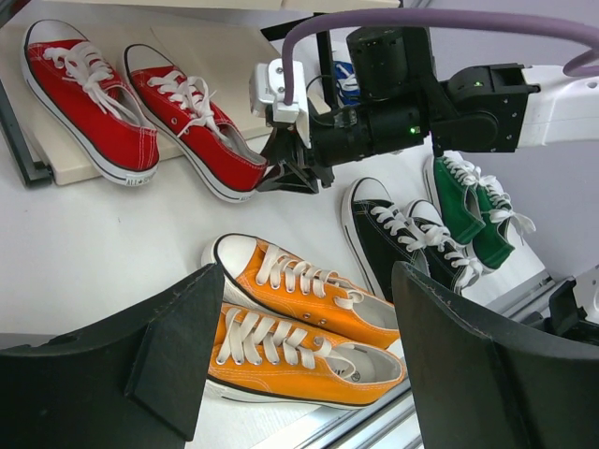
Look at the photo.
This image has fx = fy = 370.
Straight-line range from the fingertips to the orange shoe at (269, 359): 22.0 cm.
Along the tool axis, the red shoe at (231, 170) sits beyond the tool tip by 24.4 cm.
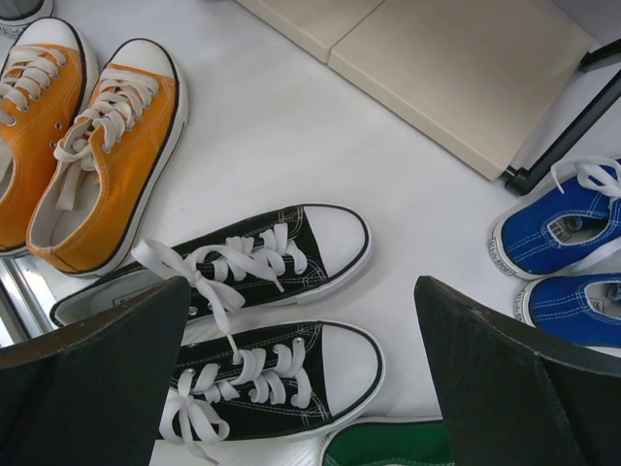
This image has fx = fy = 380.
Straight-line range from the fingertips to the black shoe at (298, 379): 15.5 cm.
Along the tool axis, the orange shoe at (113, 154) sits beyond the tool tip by 17.6 cm.
